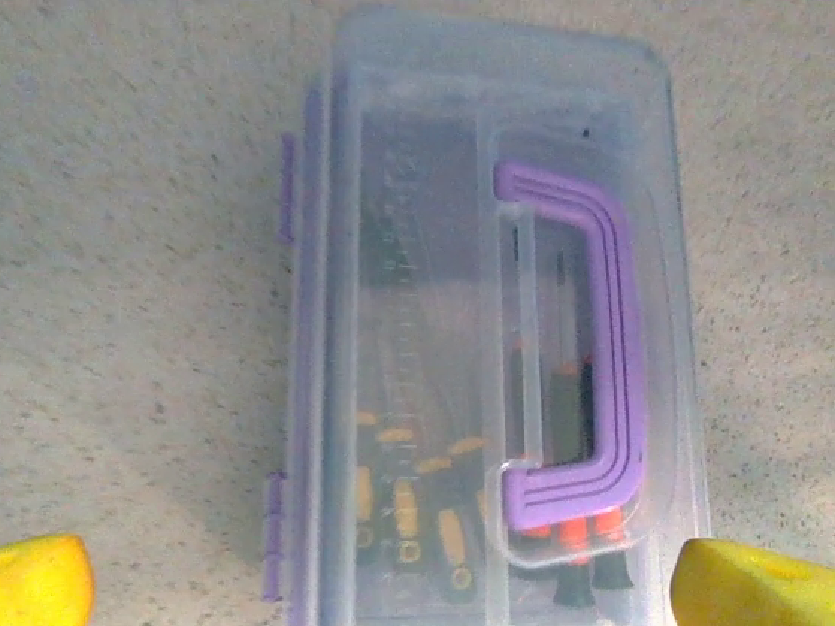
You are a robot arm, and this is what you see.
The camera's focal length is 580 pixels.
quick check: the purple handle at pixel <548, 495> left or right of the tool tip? Right.
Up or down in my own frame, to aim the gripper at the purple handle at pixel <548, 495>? Down.
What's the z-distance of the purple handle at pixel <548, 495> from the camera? About 19.4 centimeters.
